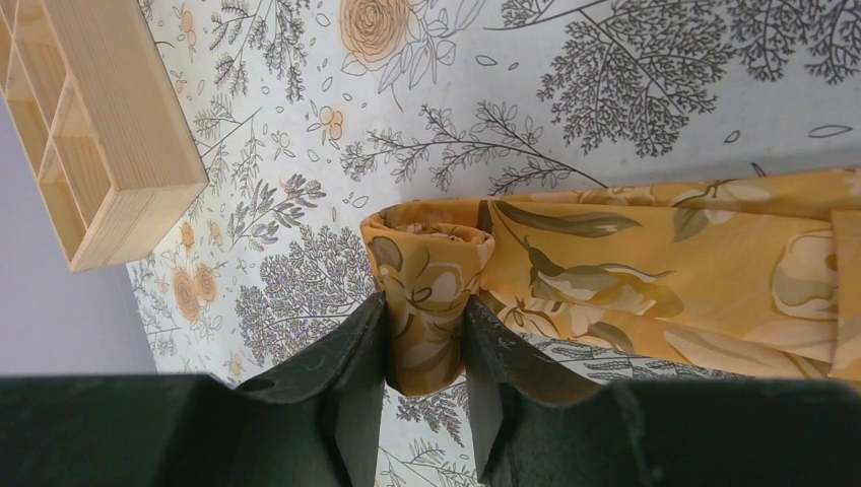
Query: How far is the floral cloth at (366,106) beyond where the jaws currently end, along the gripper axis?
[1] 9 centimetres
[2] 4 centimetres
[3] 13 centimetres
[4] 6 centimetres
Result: [1] 9 centimetres
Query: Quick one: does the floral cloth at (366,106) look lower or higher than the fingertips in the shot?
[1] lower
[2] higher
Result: [2] higher
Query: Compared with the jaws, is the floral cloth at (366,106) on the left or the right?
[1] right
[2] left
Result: [2] left
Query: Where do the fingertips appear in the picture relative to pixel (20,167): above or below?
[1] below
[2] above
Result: [1] below
